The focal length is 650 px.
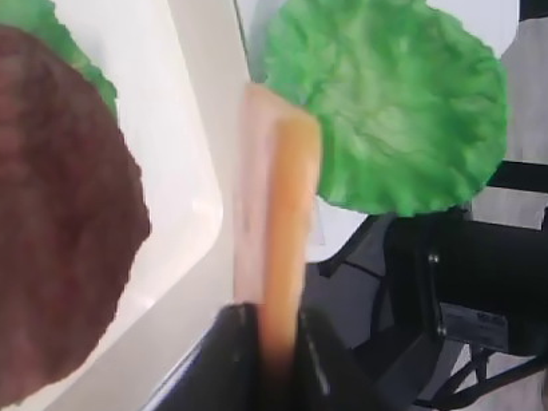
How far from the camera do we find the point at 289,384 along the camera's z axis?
0.100m

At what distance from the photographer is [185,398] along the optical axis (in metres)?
0.086

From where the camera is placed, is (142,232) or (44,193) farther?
(142,232)

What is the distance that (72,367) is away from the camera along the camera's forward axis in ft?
0.567

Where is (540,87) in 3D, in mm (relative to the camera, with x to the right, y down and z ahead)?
(1335, -590, 3295)

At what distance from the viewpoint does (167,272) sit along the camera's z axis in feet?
0.879

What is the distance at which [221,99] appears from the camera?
259 mm

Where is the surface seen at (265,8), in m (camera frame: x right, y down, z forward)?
(-0.004, -0.090, 0.298)

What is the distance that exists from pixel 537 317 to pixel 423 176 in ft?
0.711

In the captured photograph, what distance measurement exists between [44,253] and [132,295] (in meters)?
0.093

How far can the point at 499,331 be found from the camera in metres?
0.492

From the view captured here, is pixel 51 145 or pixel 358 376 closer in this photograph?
pixel 358 376

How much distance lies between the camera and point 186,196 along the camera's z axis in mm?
270

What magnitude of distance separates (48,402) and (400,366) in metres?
0.327

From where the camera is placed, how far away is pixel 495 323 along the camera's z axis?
0.488 metres

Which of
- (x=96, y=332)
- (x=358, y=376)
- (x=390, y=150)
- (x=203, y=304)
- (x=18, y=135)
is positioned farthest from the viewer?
(x=390, y=150)

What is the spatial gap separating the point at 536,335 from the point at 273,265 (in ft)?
1.425

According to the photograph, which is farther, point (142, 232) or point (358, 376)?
point (142, 232)

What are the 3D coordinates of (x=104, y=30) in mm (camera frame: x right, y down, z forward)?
(-58, -60, 222)

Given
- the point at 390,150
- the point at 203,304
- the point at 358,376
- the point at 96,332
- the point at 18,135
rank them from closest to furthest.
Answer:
the point at 358,376 < the point at 18,135 < the point at 96,332 < the point at 203,304 < the point at 390,150

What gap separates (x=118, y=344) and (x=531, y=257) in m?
0.321

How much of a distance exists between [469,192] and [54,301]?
196mm

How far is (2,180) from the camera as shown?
15.2 cm
